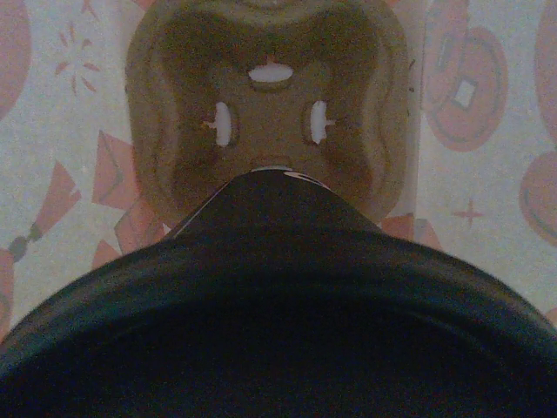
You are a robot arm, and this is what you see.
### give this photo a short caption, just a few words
dark gripper over a molded tray

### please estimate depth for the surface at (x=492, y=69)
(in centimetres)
16.6 cm

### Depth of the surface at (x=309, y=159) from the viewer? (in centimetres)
17.0 cm

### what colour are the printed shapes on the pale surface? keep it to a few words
faded pinkish red

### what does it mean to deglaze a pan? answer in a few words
loosening browned bits with liquid

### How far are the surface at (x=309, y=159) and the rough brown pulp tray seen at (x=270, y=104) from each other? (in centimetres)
3.3 cm

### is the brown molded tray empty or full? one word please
empty

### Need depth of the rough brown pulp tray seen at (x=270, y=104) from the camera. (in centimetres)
16.6 cm

